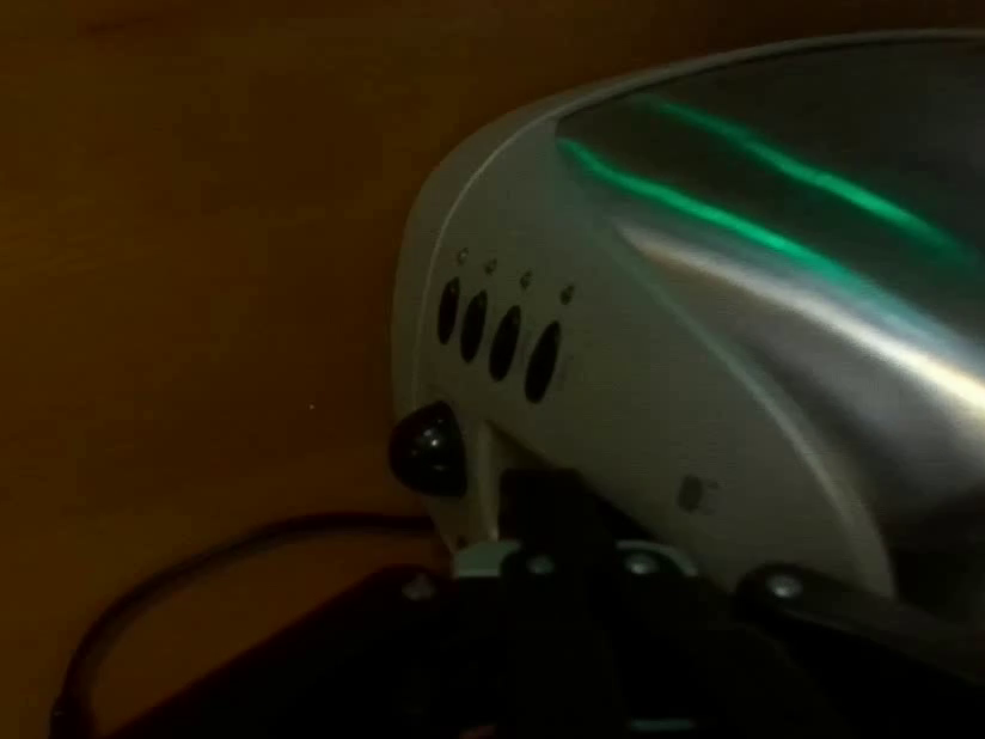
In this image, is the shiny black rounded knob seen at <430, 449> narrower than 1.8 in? Yes.
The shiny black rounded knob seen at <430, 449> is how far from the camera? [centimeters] 21.5
